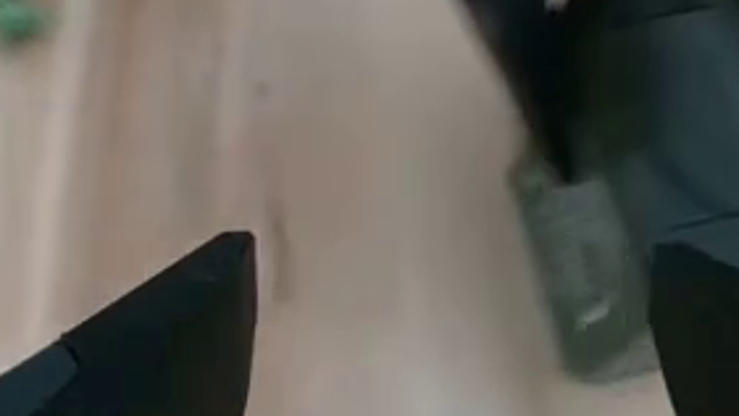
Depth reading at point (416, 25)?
The camera is separated from point (416, 25) by 23.7 centimeters.
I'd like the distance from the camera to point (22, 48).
Looking through the camera, point (22, 48) is about 22.8 centimeters away.
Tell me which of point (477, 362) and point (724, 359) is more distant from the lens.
Between point (477, 362) and point (724, 359), the object deeper in the scene is point (477, 362).
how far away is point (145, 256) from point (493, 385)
The distance from point (493, 385) to point (145, 256) is 8.8 centimeters.
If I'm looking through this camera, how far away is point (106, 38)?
The estimated depth of point (106, 38) from the camera is 23.1 centimeters.
